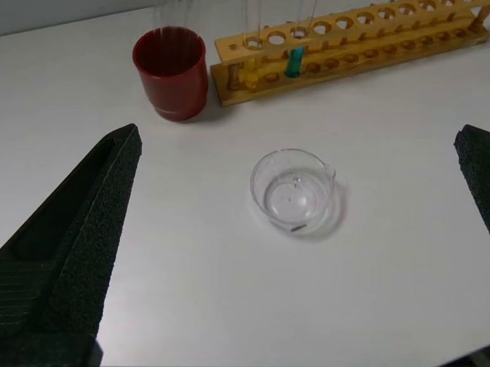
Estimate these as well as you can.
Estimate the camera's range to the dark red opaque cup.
Approx. 19.3 inches.
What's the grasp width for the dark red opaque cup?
Approx. 2.8 inches.
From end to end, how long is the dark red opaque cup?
Approx. 4.2 inches.
